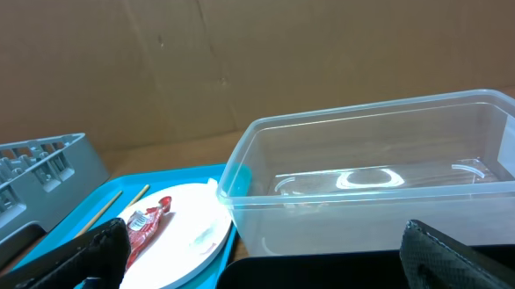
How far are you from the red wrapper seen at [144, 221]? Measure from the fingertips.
The gap is 13.6 in.
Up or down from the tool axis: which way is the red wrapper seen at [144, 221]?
It's down.
